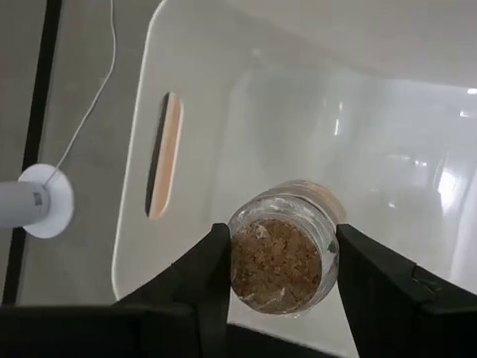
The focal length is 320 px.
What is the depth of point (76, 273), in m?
1.273
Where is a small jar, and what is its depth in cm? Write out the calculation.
Pixel: (297, 212)
Endpoints: (234, 247), (338, 247)
Size in the image = 338 − 234 = 104 px
True size ≈ 3.2 cm
Distance = focal length × true size / size in the image = 320 × 3.2 / 104 = 9.8 cm
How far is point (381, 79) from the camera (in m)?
0.171
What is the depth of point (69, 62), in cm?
124.7
